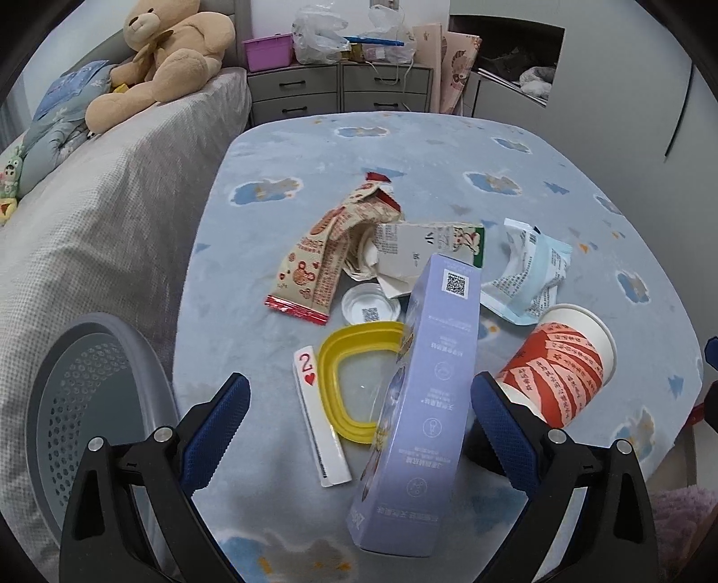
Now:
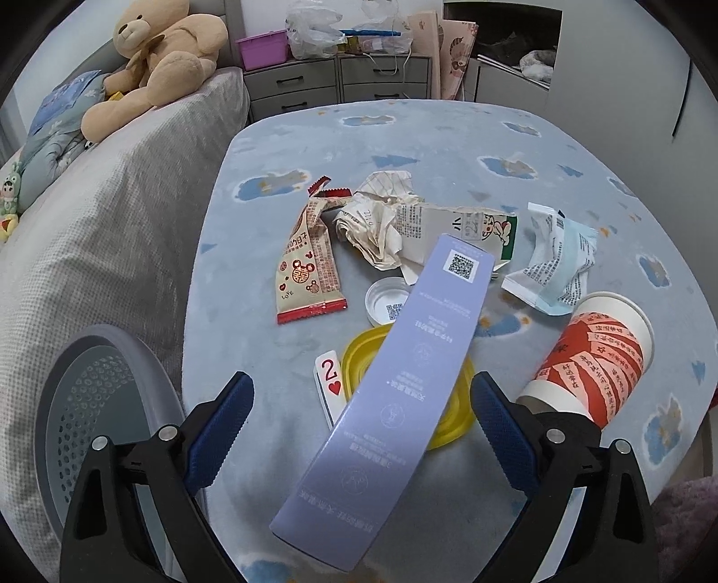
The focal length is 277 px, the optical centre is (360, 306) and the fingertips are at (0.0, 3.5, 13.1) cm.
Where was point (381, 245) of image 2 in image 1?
[360, 256]
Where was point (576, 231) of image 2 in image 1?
[549, 247]
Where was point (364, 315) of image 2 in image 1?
[340, 316]
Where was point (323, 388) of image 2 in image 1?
[300, 379]
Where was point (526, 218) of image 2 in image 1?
[502, 233]
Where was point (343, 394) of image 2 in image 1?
[317, 385]
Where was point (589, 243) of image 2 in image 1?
[562, 258]
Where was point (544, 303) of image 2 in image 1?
[512, 313]
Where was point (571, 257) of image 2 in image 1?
[540, 271]
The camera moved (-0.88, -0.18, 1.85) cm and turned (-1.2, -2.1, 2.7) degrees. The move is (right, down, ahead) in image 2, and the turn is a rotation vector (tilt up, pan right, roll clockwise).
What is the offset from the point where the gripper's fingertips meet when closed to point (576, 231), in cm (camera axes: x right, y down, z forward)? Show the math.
Match in image 1: (549, 247)
Lens distortion: too large to triangulate
Depth ≈ 16.7 cm
Right of the camera ≈ 17.5 cm
Down from the camera ≈ -6.1 cm
Offset = (right, down, depth) − fingertips = (17.5, -6.1, 16.7) − (0.0, 3.5, 13.1) = (17.5, -9.6, 3.6) cm
Would closing now pinch that exact spot? no
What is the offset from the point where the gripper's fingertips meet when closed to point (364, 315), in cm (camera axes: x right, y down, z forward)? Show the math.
Match in image 1: (340, 316)
Lens distortion: small
With the camera's turn undone = (340, 316) rotated by (1.2, 2.1, -2.7) degrees = (351, 311)
Disparity in x = 351 − 364 = -13 px
Pixels from centre = 351 − 360 = -9 px
Depth = (focal length × move right − pixels from centre × move ahead) / disparity = (277 × (-0.88) − (-9) × 1.85) / (-13) = (-243.76 − (-16.65)) / (-13) = -227.11 / (-13) = 17.5 cm
Right of the camera = (x − centre x) × depth / focal length = (364 − 360) × 17.5 / 277 = 0.3 cm
Down from the camera = (y − centre y) × depth / focal length = (315 − 306) × 17.5 / 277 = 0.6 cm
Offset = (right, down, depth) − fingertips = (0.3, 0.6, 17.5) − (0.0, 3.5, 13.1) = (0.3, -2.9, 4.4) cm
Would closing now pinch that exact spot? no
